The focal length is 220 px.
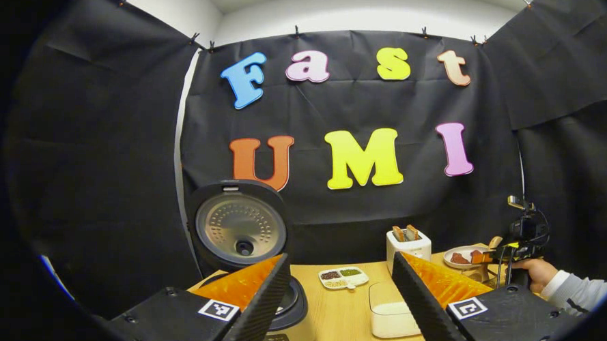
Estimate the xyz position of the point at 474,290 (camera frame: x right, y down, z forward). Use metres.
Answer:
(0.078, 0.071, 0.066)

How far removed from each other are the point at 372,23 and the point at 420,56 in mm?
381

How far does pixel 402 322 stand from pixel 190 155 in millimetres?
1094

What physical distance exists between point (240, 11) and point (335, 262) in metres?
2.171

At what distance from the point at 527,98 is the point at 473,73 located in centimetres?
32.8

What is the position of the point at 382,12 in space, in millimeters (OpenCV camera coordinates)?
(419, -1110, 939)

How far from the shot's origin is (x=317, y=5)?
3.723 feet

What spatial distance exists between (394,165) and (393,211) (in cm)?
21.9

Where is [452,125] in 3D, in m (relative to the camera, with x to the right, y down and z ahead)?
(0.644, -0.223, 0.775)

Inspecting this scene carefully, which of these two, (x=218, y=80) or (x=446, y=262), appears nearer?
(x=446, y=262)

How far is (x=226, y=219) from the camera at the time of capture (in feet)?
1.357

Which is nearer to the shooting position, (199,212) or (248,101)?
(199,212)

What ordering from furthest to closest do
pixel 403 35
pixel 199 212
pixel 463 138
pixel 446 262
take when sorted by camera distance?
pixel 403 35 → pixel 463 138 → pixel 446 262 → pixel 199 212

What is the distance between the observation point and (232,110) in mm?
993

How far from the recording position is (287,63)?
0.973 meters

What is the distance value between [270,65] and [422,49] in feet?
2.642

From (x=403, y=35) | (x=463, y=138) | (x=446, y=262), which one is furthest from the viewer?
(x=403, y=35)

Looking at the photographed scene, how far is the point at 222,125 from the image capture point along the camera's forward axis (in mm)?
989

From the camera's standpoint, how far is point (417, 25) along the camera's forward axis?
2.852 ft

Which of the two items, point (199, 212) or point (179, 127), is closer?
point (199, 212)

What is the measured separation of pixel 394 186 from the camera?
841mm

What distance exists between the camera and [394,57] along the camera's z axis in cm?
87.9

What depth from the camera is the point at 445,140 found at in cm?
78.1
